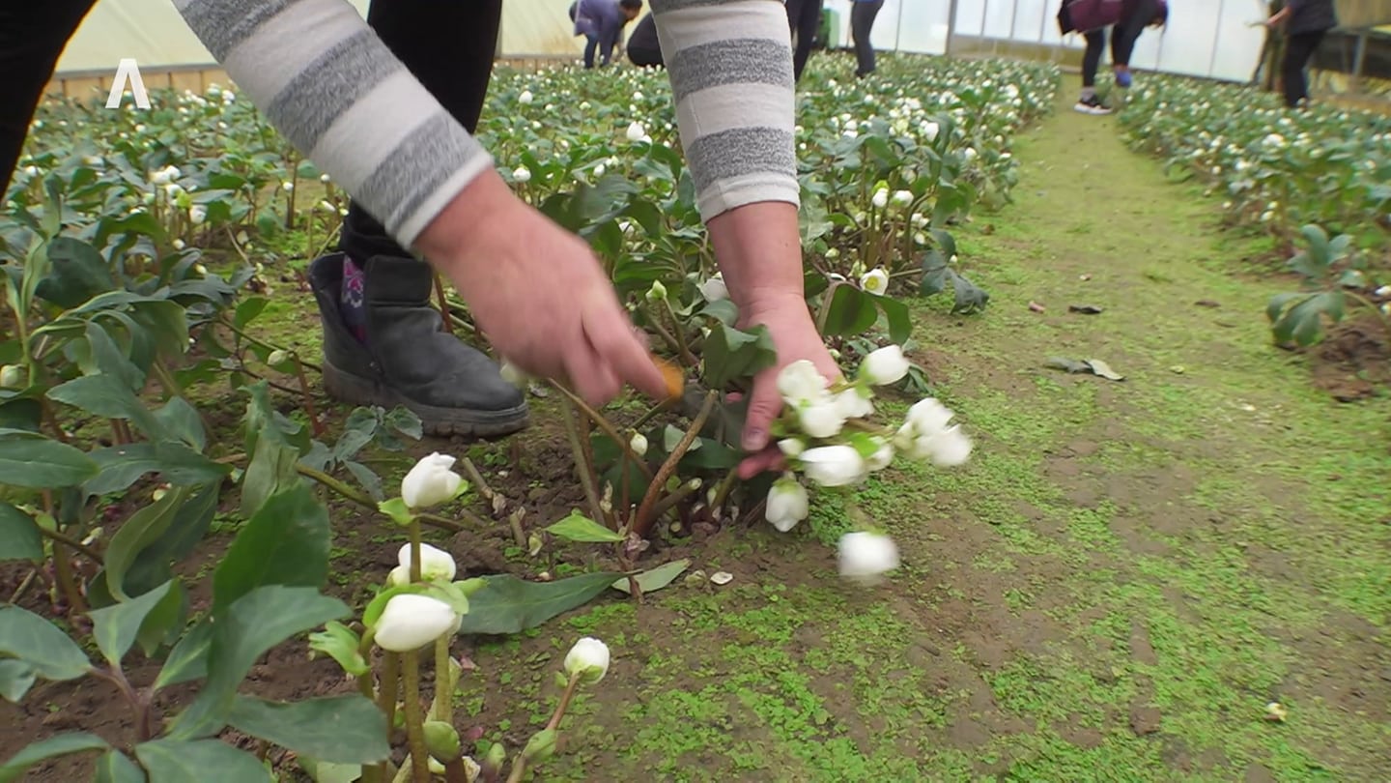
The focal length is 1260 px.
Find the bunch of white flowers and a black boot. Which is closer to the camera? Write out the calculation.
Bunch of white flowers: pixel (850, 433), depth ≈ 94.0 cm
Black boot: pixel (410, 354), depth ≈ 131.6 cm
Comparison: 94.0 < 131.6
Closer to the camera: bunch of white flowers
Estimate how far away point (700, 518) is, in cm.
109.9
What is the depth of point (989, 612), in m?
1.006
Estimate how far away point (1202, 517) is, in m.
1.169
